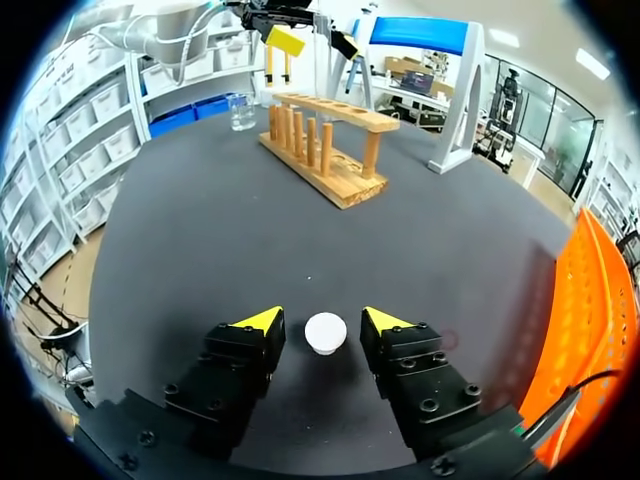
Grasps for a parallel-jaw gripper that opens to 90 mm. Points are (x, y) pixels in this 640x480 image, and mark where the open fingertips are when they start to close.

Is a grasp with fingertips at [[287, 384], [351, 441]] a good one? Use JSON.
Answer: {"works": false, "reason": "misses"}

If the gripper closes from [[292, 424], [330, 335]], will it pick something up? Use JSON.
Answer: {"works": false, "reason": "finger_hits_object"}

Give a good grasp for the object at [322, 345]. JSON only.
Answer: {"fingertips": [[290, 337], [361, 342]]}

